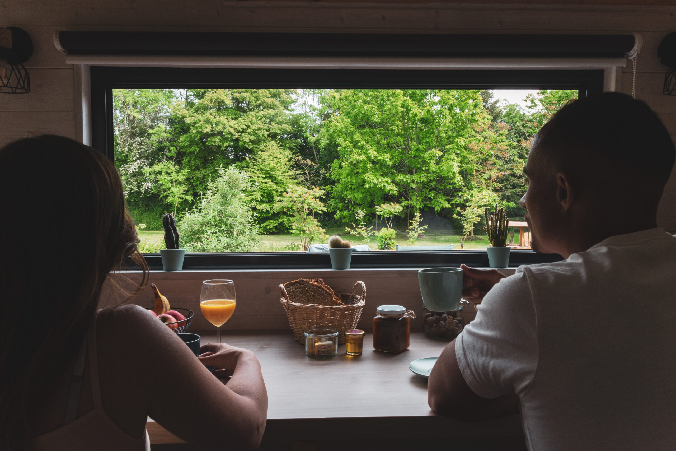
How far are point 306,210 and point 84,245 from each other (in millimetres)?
1299

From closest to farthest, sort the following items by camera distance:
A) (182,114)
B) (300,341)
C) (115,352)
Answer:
(115,352)
(300,341)
(182,114)

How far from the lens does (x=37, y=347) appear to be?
66 centimetres

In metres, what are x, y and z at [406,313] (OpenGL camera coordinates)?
(0.23, -0.30, -1.49)

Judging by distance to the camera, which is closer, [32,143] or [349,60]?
[32,143]

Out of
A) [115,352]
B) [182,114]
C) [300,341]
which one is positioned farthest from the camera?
[182,114]

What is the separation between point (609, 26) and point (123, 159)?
6.89ft

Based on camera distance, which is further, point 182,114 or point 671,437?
point 182,114

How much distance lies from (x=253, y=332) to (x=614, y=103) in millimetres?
1372

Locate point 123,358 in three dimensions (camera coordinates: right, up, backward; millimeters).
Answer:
(-328, -203, -671)

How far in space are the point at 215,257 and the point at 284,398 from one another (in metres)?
0.96

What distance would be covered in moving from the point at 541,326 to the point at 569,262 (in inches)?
5.1

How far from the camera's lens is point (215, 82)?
6.14 ft

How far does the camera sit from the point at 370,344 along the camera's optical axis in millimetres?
1528

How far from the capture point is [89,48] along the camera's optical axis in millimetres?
1638

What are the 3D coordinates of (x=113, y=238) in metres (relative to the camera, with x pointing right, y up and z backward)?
(-0.38, -0.02, -0.74)

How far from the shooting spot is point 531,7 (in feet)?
5.74

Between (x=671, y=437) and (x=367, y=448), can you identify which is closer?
(x=671, y=437)

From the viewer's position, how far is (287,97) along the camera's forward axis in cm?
192

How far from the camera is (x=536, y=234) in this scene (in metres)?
0.93

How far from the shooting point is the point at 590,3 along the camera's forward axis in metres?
1.76

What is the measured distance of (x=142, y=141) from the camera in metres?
1.91

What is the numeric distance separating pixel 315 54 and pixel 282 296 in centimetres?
95
